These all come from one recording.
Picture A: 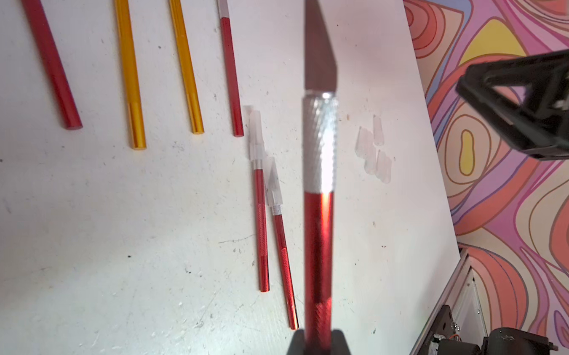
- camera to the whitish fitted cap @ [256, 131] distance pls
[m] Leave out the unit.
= 0.245
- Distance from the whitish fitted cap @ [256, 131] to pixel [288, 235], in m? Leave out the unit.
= 0.091
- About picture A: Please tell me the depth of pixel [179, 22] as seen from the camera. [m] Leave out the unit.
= 0.219
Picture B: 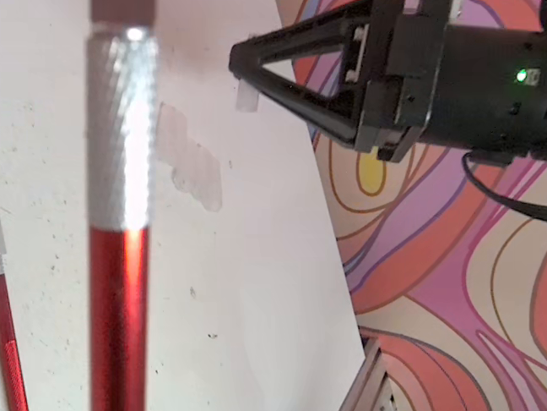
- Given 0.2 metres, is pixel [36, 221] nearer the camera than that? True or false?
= False.
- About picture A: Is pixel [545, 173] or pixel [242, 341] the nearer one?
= pixel [242, 341]
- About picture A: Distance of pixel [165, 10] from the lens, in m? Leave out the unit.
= 0.217
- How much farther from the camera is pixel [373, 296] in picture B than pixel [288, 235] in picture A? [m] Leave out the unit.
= 0.479
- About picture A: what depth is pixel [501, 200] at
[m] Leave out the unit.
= 0.554
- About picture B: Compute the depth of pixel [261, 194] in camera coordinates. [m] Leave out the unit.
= 0.514
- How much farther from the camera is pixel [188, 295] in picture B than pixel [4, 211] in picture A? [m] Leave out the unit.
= 0.228
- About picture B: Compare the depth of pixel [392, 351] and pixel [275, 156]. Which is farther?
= pixel [392, 351]
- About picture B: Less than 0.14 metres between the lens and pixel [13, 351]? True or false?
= False.
